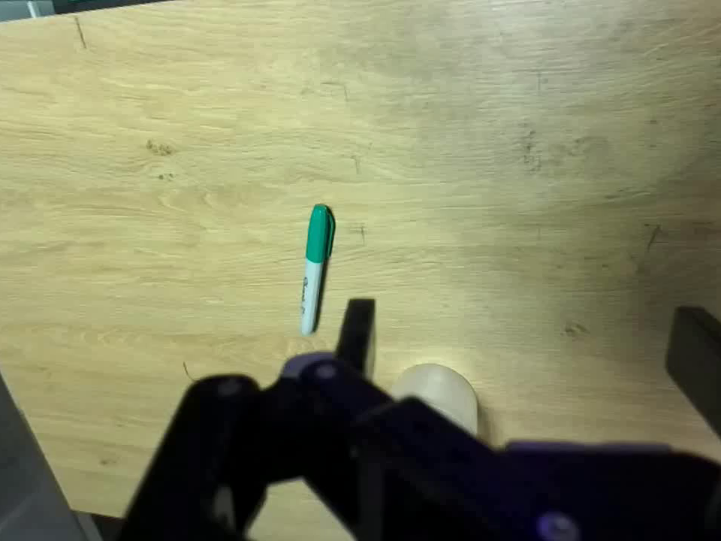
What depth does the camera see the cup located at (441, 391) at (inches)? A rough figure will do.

Close to 20 in.

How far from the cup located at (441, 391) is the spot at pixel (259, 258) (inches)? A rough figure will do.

Approximately 9 in.

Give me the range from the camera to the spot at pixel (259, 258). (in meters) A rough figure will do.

That's 0.55 m.

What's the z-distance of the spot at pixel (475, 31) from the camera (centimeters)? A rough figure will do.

Its depth is about 39 cm.

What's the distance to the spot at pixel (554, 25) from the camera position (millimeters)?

Roughly 375 mm from the viewpoint.

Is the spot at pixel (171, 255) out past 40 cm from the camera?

yes

